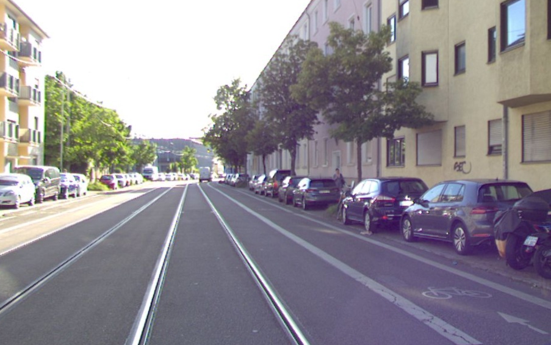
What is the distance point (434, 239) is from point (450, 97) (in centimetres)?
884

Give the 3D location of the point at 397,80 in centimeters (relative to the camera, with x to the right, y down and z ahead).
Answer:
(471, -343, 2296)

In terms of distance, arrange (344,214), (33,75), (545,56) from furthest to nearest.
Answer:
1. (33,75)
2. (344,214)
3. (545,56)

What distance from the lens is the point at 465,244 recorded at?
11.2 meters

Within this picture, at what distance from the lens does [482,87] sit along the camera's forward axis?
710 inches

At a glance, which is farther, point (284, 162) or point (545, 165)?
point (284, 162)

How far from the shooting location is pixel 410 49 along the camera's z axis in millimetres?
21503

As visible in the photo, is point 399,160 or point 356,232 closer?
point 356,232

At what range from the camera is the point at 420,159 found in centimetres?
2328

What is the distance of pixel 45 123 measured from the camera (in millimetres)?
54301

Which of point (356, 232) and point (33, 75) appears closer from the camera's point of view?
point (356, 232)

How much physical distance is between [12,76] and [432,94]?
3024 cm

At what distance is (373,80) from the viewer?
21.3 m

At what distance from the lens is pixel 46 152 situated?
185 feet

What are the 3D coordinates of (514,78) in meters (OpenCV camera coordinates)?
(5.83, -2.23, 14.37)

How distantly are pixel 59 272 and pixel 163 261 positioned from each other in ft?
5.76

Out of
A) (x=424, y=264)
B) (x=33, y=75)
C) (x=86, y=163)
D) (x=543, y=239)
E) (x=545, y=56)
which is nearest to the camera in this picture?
(x=543, y=239)

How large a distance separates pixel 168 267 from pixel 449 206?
18.3 ft

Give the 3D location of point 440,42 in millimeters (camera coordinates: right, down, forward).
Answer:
(5796, -4420, 20842)

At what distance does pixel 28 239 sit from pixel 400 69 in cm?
1420

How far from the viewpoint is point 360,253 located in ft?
40.0

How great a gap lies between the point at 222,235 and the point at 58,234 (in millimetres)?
4406

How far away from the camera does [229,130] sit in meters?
71.3
